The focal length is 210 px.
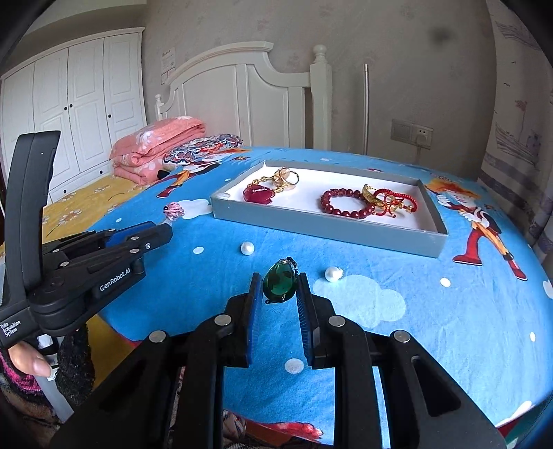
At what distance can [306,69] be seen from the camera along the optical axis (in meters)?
0.753

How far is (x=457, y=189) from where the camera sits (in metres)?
0.348

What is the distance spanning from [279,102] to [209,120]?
0.531m

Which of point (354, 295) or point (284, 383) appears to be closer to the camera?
point (284, 383)

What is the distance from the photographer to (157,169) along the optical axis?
96.3 cm

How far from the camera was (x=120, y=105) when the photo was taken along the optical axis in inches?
55.10

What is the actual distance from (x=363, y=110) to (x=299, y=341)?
796mm

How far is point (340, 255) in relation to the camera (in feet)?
0.685

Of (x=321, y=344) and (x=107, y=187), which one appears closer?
(x=321, y=344)

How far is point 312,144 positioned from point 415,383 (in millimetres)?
961

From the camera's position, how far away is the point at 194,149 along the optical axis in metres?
0.771

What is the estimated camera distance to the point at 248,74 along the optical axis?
0.864m

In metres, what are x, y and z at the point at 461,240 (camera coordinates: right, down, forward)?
(0.247, 0.017, 0.208)

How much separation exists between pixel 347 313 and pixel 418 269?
0.312ft

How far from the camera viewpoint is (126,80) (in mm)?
1316

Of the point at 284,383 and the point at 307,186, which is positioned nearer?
the point at 284,383

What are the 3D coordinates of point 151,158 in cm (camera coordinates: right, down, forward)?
(-67.8, -37.5, 95.3)

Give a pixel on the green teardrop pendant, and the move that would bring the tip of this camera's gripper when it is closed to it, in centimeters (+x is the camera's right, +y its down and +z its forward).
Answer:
(279, 282), offset (0.0, -0.5, -0.7)
